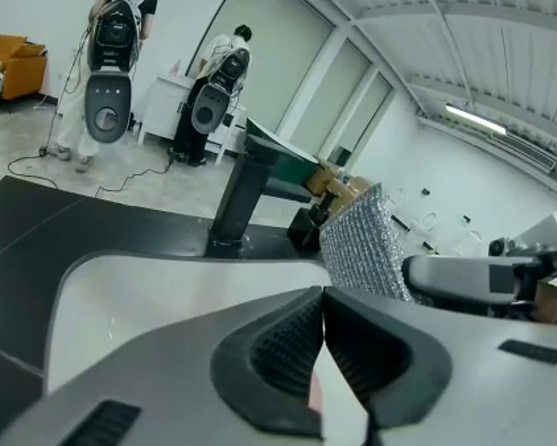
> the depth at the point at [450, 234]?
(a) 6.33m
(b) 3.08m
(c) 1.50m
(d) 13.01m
(b) 3.08m
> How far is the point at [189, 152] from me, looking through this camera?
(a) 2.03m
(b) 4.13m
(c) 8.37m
(a) 2.03m
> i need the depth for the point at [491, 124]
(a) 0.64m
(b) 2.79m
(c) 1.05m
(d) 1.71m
(d) 1.71m
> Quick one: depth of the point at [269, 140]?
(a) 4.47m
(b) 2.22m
(b) 2.22m
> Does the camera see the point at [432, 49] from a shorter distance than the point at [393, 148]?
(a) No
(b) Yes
(b) Yes
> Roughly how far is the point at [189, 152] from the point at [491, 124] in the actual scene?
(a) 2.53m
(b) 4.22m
(b) 4.22m
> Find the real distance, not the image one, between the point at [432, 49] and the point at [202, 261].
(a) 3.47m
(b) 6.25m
(a) 3.47m
